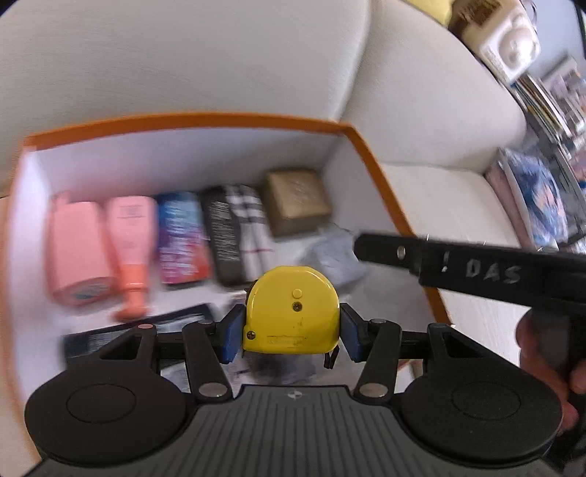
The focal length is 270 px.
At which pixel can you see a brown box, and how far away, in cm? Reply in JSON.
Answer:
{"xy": [296, 205], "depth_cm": 26.4}

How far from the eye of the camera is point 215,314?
8.86 inches

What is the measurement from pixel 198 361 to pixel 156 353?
1.8 centimetres

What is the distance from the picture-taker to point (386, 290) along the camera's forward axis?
9.67 inches

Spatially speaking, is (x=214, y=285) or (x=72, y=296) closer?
(x=72, y=296)

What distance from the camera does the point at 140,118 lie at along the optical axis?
0.510 feet

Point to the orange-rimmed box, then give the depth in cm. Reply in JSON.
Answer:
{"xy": [190, 123], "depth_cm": 18.0}

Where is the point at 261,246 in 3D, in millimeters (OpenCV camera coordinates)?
(-28, -2, 256)

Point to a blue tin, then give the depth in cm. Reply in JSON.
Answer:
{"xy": [181, 238], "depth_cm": 23.2}

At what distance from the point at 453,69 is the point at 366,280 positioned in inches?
17.83

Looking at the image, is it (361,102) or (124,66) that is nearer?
(124,66)

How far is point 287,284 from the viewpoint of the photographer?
133mm

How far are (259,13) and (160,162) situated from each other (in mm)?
196

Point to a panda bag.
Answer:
[508, 40]

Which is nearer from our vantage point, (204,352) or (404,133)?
(204,352)

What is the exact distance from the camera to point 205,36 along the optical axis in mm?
208

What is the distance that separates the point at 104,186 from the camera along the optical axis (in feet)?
0.638

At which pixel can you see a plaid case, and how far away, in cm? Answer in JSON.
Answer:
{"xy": [240, 235], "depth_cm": 25.0}

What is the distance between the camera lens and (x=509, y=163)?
23.77 inches

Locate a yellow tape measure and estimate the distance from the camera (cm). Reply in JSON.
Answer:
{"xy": [293, 309], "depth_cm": 13.0}

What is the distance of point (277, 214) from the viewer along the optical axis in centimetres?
26.8

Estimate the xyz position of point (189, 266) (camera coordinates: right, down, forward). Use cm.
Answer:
(-8.8, 1.5, 22.6)

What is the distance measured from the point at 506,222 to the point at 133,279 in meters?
0.872
